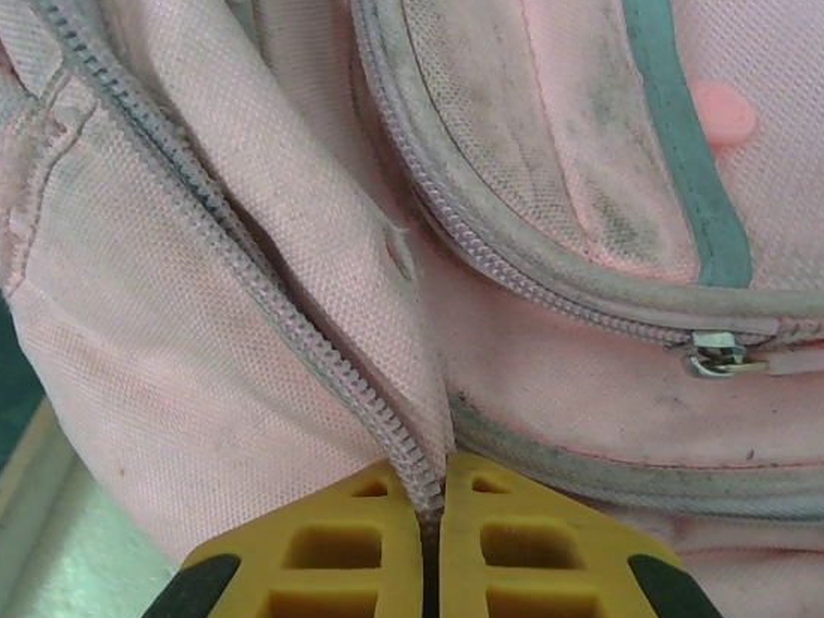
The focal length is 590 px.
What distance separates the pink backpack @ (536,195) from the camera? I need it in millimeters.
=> I'd say 103 millimetres.
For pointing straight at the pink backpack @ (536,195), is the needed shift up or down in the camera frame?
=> Camera frame says up.
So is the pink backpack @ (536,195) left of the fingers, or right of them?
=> Looks like right.
